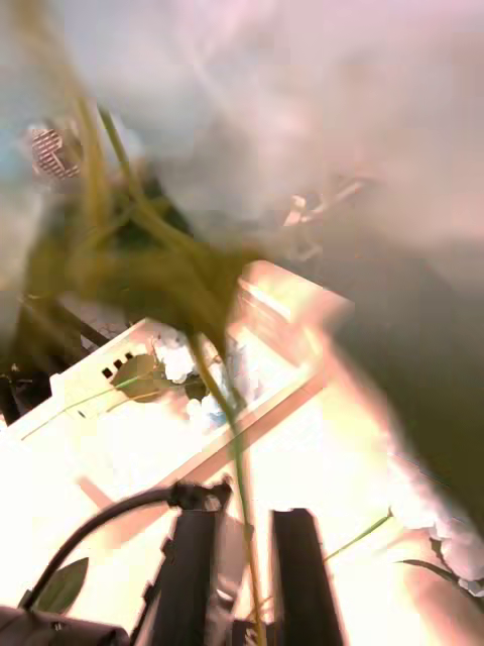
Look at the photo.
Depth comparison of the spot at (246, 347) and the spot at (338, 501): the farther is the spot at (246, 347).
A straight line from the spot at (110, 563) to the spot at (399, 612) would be 35.6 cm long.
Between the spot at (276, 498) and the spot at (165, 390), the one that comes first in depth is the spot at (276, 498).
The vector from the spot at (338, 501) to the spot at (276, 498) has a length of 7.7 cm.
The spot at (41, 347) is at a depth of 101.5 cm.
